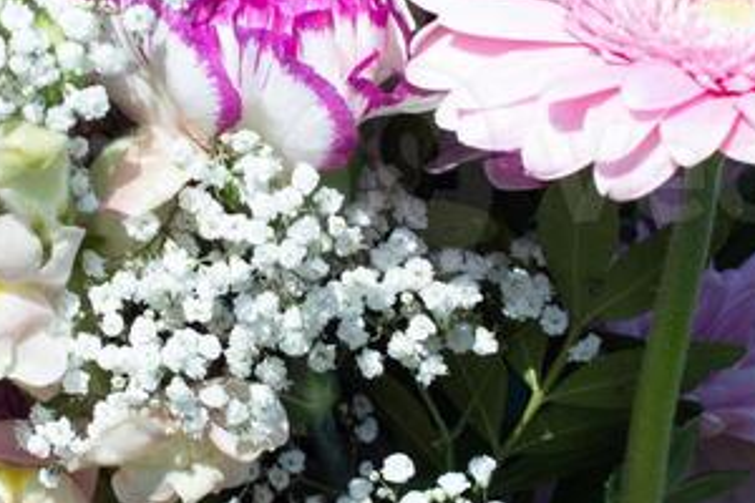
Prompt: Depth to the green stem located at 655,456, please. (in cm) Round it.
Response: Roughly 73 cm

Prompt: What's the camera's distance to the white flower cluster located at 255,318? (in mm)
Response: Roughly 695 mm

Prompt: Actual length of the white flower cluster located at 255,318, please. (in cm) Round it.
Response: Roughly 9 cm

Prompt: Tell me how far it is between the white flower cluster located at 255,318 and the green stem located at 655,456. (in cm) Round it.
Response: Roughly 9 cm

